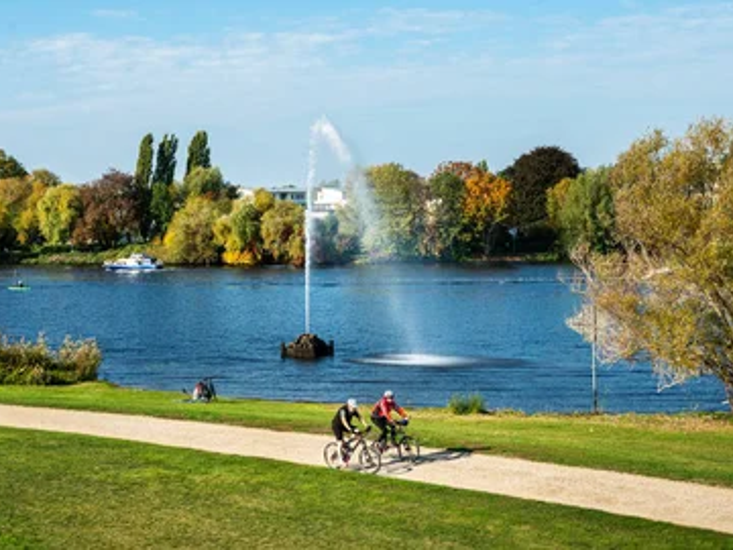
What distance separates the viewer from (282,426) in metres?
32.5

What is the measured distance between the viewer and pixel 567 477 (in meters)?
25.9

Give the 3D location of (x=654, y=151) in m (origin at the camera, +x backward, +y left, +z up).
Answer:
(-41.28, -9.21, 3.94)

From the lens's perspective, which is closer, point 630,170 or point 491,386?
point 630,170

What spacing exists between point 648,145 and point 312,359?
92.9 feet

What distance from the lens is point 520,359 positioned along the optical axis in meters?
65.8

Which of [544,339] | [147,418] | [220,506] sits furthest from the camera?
[544,339]

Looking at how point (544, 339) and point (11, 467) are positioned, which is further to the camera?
point (544, 339)

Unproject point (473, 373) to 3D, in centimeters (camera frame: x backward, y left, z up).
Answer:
(-5975, -495, -457)

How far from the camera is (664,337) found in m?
38.9

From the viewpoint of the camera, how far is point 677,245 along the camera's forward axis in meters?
39.9

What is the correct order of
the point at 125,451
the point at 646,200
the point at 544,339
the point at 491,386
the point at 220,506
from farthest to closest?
the point at 544,339 → the point at 491,386 → the point at 646,200 → the point at 125,451 → the point at 220,506

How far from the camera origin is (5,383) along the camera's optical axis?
47469 millimetres

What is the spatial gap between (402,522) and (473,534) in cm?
143

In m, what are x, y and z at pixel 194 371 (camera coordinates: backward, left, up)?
(-61.25, 8.16, -4.59)

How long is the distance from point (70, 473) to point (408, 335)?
53.4 meters

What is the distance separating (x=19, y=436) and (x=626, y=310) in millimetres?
18994

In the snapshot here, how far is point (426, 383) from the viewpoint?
183 feet

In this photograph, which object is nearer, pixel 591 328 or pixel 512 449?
pixel 512 449

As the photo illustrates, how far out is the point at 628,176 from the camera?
4150 centimetres

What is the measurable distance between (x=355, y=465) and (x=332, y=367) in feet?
117

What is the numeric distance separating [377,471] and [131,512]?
563cm

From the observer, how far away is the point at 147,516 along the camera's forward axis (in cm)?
2305
